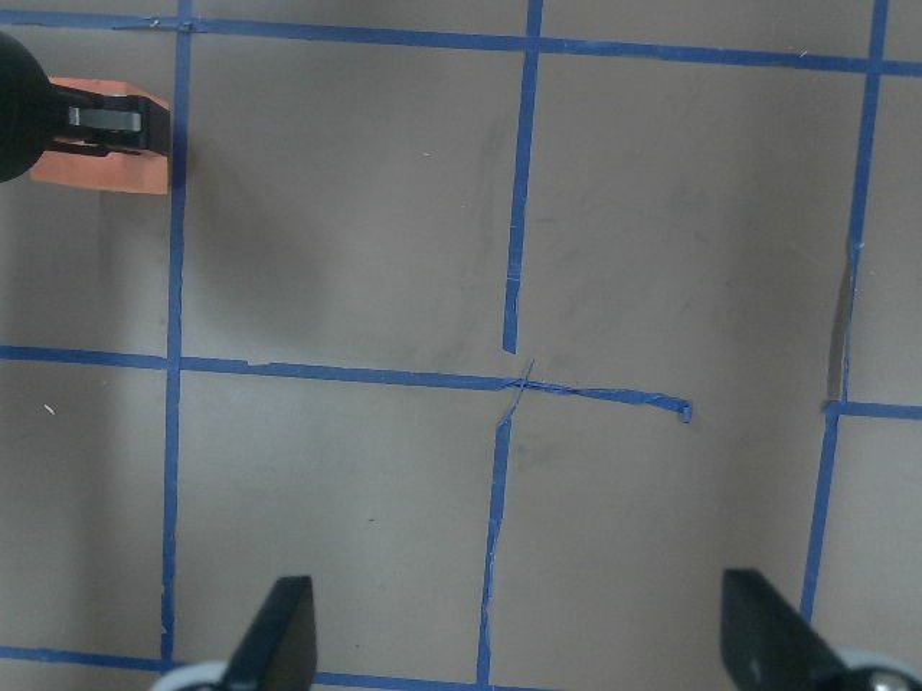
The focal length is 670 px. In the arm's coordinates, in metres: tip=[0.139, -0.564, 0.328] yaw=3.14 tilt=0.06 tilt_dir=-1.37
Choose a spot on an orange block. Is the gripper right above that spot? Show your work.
Orange block: at (141, 173)
Going straight down, the gripper lands at: (490, 407)
Gap right in the image ~ -0.218 m
Gap up in the image ~ 0.163 m
Image right, in the arm's axes = (cos(yaw), sin(yaw)) = (cos(3.14), sin(3.14)) = (-1.000, 0.002)
Image up, in the arm's axes = (-sin(yaw), cos(yaw)) = (-0.002, -1.000)
Move = gap right * image right + gap up * image up = -0.218 * (-1.000, 0.002) + 0.163 * (-0.002, -1.000) = (0.218, -0.163) m
Goal = tip + move = (0.139, -0.564) + (0.218, -0.163) = (0.357, -0.727) m
Length of the move = sqrt(0.218**2 + (-0.163)**2) = 0.272 m
Lined up (within 0.02 m)? 0.272 >= 0.02, so no
